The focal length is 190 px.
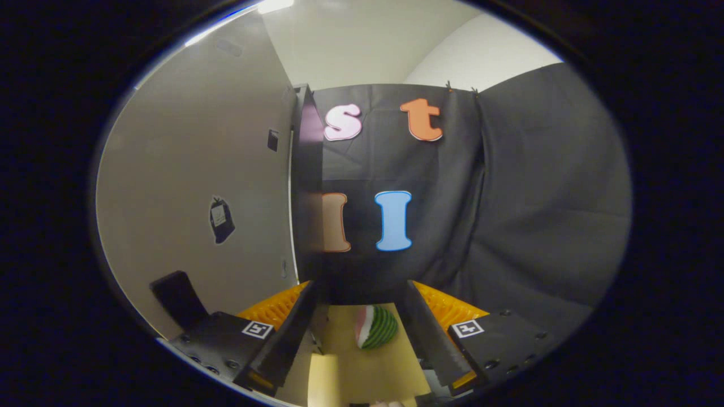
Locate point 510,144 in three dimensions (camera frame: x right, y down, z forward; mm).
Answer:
(663, -352, 608)

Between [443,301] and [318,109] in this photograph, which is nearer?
[443,301]

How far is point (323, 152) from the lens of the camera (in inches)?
33.65

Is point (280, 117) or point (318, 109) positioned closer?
point (280, 117)

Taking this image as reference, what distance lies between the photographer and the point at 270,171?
30.3cm

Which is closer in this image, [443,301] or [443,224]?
[443,301]

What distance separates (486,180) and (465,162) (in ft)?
0.514

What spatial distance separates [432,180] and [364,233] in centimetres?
45.0

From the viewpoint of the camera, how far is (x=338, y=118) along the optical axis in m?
0.832

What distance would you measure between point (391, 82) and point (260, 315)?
8.998 feet

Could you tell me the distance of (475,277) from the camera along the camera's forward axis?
0.806 meters

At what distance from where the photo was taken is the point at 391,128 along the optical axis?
83.4 cm

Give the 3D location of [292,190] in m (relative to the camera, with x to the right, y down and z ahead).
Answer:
(-0.164, -0.051, 0.383)

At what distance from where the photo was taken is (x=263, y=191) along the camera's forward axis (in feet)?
0.936

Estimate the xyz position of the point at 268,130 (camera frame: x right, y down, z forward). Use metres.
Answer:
(-0.180, -0.168, 0.275)

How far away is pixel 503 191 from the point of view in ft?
2.236

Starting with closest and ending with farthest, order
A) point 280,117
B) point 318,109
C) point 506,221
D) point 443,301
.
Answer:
point 443,301, point 280,117, point 506,221, point 318,109

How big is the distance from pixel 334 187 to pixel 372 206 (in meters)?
0.210

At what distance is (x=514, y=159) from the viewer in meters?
0.602

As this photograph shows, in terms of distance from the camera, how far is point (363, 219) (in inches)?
34.91

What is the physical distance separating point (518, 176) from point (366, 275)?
3.052 feet

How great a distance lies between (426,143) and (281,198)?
765 mm

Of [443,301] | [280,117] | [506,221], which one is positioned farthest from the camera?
[506,221]
